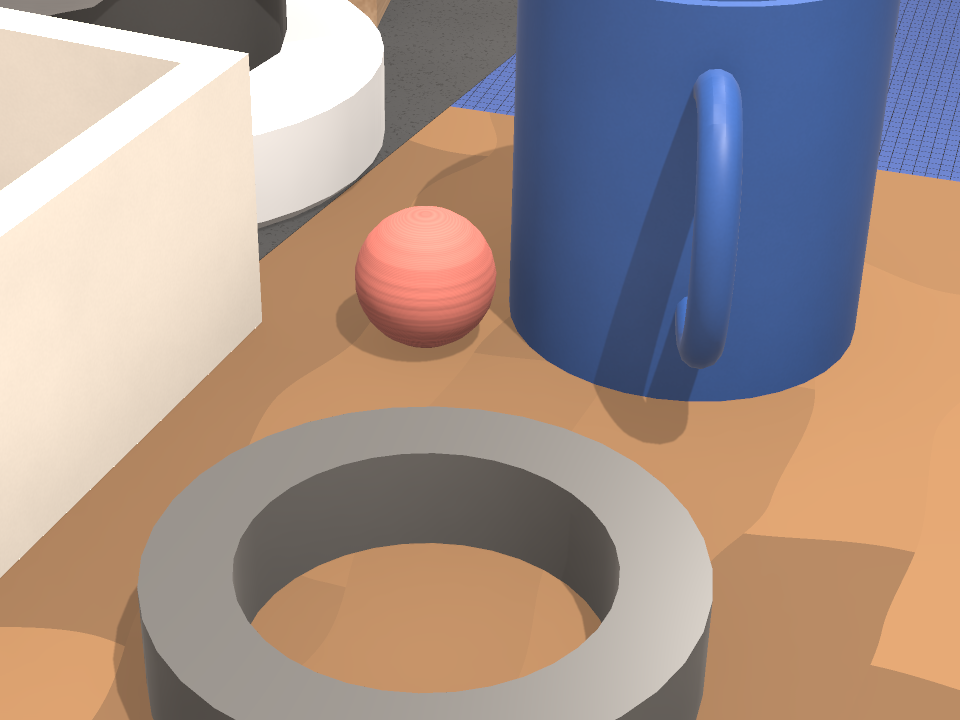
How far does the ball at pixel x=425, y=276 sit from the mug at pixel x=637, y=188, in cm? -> 5.8cm
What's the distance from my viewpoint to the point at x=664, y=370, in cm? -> 46.8cm
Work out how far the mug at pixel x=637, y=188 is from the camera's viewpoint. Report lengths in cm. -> 44.5cm
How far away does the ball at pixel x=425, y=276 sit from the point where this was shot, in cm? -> 46.9cm
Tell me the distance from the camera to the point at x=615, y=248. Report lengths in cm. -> 45.6cm
